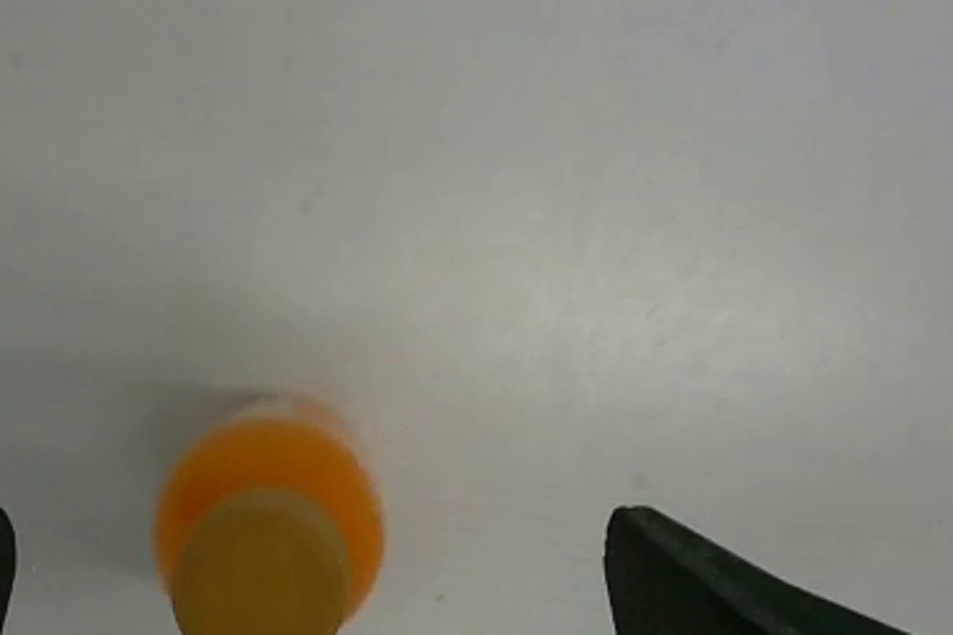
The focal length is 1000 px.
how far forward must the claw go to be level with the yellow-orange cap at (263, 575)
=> about 1.1 inches
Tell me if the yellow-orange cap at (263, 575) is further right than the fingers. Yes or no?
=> no
